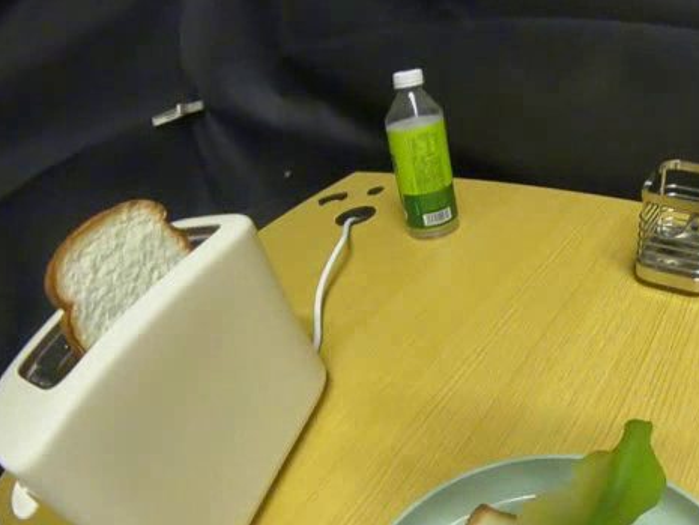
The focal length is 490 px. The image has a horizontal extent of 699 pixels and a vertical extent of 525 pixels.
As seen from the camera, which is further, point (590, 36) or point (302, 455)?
point (590, 36)

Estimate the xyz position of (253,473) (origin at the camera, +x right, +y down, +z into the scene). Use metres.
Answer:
(-0.071, 0.139, 0.282)

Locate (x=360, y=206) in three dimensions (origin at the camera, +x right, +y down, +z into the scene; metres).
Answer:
(0.011, -0.092, 0.733)

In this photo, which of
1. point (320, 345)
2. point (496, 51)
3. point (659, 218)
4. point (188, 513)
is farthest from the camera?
point (496, 51)

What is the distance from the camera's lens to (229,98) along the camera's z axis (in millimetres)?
913

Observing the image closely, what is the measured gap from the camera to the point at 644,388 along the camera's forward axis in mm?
280

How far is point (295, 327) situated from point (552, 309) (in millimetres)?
217

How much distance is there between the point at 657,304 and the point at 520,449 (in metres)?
0.205

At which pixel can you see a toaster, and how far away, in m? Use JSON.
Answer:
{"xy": [166, 406], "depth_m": 0.236}

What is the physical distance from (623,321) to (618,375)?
0.233 feet

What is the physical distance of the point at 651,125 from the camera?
506 mm

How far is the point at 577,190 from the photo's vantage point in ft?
2.040

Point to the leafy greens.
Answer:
[605, 501]

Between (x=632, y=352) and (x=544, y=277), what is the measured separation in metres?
0.140

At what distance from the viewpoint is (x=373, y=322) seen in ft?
1.461

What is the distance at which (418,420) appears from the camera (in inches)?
12.63

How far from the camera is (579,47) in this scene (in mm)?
519

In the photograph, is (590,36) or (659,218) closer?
(659,218)

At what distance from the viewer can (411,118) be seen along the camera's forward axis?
501 mm
